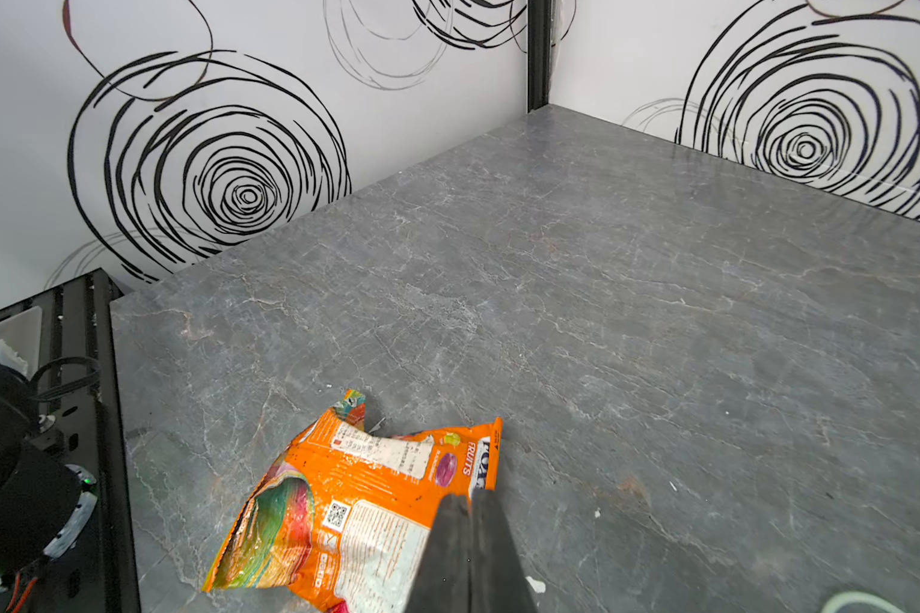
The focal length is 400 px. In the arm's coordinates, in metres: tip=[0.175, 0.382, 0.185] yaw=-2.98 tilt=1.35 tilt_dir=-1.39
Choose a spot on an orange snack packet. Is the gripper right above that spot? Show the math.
Orange snack packet: at (332, 527)
Where the gripper would land: below the picture
Error right in the picture ≈ -0.082 m
Error up in the picture ≈ 0.047 m
Picture right, in the arm's axes = (cos(yaw), sin(yaw)) = (cos(-2.98), sin(-2.98)) = (-0.987, -0.161)
Picture up, in the arm's axes = (-sin(yaw), cos(yaw)) = (0.161, -0.987)
Move = error right × picture right + error up × picture up = -0.082 × (-0.987, -0.161) + 0.047 × (0.161, -0.987) = (0.089, -0.033) m
Target = tip + move = (0.175, 0.382) + (0.089, -0.033) = (0.264, 0.349) m
Distance to move = √(0.089² + (-0.033)²) = 0.095 m
Lined up (within 0.02 m)? 0.095 ≥ 0.02, so no
